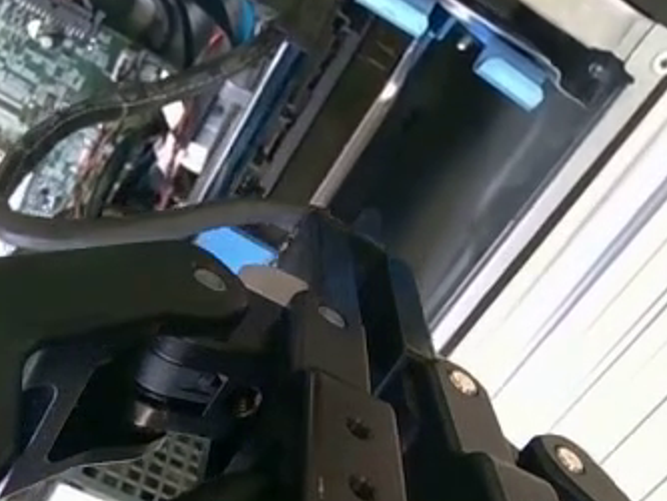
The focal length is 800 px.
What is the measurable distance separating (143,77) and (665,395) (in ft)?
1.000

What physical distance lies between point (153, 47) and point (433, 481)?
0.843 ft

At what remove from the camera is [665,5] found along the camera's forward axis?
0.163 meters

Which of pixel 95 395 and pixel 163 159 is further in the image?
pixel 163 159

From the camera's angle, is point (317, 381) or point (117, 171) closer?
point (317, 381)

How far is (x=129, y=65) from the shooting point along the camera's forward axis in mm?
320

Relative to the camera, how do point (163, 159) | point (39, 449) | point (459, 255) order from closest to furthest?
point (39, 449) → point (459, 255) → point (163, 159)

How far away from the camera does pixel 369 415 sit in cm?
9.6

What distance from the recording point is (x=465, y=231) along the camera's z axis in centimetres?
22.5

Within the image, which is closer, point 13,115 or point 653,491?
point 13,115

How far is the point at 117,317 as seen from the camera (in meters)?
0.095

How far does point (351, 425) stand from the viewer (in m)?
0.093

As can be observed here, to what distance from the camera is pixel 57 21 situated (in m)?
0.315

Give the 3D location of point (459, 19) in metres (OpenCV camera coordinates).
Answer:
(0.028, -0.052, 0.183)

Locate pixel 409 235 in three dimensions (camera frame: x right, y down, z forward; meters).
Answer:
(0.025, -0.005, 0.258)

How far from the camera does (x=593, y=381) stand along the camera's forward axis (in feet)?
1.344

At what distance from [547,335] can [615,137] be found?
236 mm

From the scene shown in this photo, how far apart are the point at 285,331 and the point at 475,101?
16.3 centimetres

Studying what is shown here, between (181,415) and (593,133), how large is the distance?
116 mm

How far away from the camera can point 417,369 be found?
5.04 inches

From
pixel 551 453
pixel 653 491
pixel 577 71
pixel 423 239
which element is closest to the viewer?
pixel 551 453

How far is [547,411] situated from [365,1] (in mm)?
303

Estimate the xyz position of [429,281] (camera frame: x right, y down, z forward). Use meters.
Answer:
(0.028, 0.009, 0.230)
